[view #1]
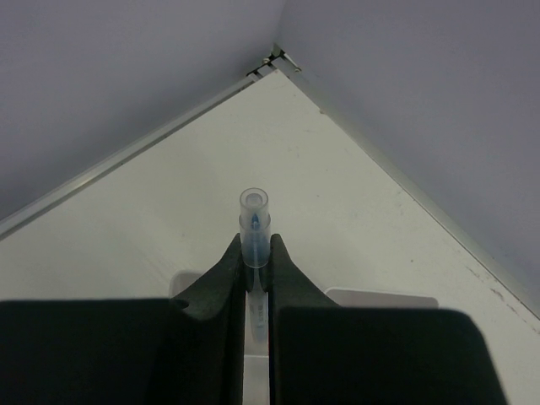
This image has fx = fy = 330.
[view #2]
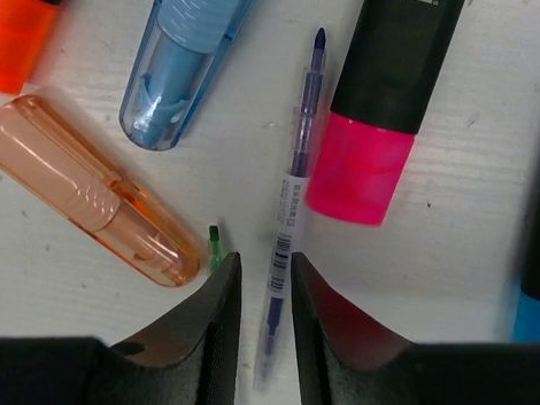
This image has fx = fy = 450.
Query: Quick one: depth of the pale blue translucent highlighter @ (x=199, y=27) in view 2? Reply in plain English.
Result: The pale blue translucent highlighter @ (x=199, y=27) in view 2 sits about 12.5 cm away.
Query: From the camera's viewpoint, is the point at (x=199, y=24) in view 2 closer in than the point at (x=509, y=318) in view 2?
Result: yes
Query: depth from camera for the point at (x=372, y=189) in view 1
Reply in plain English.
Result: 43.4 cm or so.
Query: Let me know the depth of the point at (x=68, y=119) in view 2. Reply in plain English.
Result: Close to 15.3 cm.
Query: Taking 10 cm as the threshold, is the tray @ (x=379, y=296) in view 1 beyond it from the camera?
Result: yes
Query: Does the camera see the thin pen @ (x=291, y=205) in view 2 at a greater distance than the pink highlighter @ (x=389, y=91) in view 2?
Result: yes
